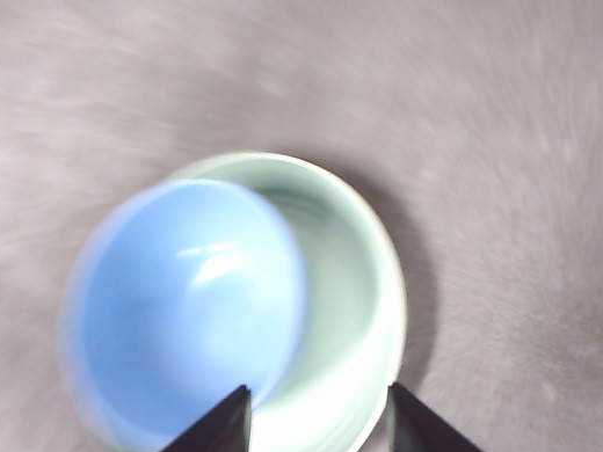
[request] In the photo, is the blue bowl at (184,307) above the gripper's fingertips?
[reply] Yes.
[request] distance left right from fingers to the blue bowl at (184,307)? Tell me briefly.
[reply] Looks like 0.081 meters left.
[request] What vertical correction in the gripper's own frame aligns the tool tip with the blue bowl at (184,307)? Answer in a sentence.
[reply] Go 0.061 meters down.
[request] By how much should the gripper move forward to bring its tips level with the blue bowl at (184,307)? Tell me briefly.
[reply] Approximately 0.186 meters.
